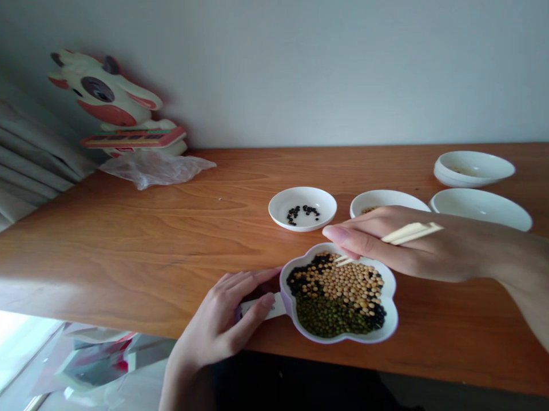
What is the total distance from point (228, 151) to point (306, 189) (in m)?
0.400

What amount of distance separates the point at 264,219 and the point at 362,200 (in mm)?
189

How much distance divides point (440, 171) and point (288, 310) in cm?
43.4

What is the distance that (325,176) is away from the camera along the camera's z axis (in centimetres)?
43.0

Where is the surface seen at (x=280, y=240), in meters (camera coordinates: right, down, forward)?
(0.013, 0.085, 0.319)

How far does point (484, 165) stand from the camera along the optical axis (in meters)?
0.325

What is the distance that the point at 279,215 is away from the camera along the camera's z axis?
0.332m

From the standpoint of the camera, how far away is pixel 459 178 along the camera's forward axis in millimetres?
323

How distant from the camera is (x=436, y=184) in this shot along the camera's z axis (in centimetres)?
36.4

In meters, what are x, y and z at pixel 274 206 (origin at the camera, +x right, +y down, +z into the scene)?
(0.001, 0.002, 0.323)

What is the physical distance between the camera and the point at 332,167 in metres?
0.455

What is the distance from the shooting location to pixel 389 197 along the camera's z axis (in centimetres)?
28.1

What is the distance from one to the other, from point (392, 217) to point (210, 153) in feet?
2.004

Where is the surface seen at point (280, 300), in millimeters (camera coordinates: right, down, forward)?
(8, 154, 215)

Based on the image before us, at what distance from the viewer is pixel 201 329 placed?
0.637 feet

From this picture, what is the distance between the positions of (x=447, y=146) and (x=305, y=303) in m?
0.624

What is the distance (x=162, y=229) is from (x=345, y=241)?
1.243 feet

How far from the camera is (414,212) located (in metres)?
0.136
